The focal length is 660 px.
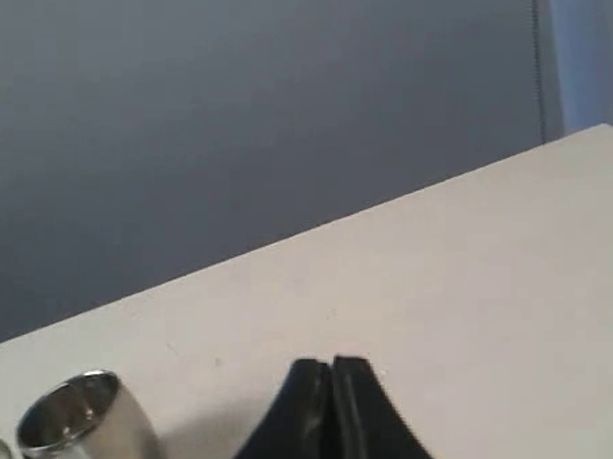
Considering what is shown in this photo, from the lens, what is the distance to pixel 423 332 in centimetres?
48.1

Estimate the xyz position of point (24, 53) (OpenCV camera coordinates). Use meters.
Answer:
(-0.321, -0.201, 0.781)

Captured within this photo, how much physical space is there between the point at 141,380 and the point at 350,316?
0.178 metres

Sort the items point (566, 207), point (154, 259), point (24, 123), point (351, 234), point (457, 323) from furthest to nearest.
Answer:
point (154, 259) → point (24, 123) → point (351, 234) → point (566, 207) → point (457, 323)

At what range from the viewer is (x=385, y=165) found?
0.952m

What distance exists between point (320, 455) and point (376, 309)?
442 mm

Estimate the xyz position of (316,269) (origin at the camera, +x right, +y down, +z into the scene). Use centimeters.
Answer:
(0.9, 3.7, 61.2)

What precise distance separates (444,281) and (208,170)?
17.59 inches

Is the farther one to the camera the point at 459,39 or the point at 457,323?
the point at 459,39

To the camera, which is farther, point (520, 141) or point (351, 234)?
point (520, 141)

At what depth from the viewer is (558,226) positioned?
1.782ft

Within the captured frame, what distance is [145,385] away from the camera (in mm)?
540

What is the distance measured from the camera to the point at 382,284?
1.816ft

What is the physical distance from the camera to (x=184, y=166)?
87.5 cm

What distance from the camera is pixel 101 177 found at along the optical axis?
2.806 feet

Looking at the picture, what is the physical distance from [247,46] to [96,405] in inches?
20.56

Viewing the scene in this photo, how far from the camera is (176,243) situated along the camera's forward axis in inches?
35.91

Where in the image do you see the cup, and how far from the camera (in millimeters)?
[92,447], 407 millimeters
